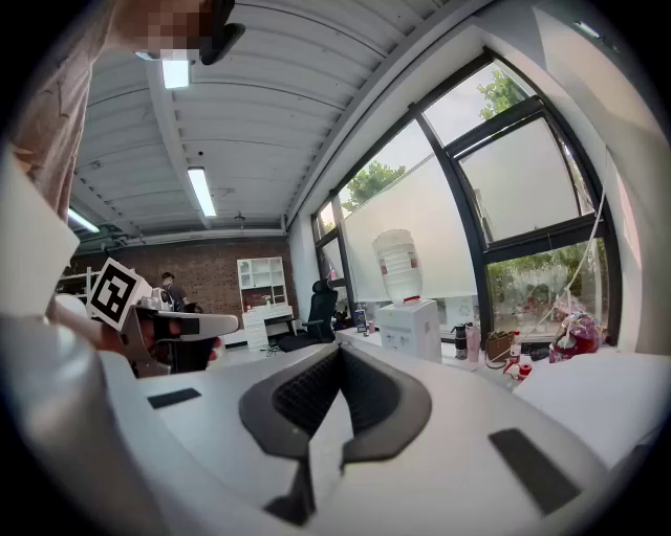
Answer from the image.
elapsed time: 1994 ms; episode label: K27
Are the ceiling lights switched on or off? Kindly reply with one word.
On
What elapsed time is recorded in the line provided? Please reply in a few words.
1994 ms
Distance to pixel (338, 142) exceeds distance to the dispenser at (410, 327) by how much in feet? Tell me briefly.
The depth gap between the dispenser at (410, 327) and the farther pixel (338, 142) is 2.7 ft.
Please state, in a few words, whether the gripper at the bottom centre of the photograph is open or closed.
The gripper is closed.
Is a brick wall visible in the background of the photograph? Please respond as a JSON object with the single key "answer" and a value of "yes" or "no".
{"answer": "yes"}
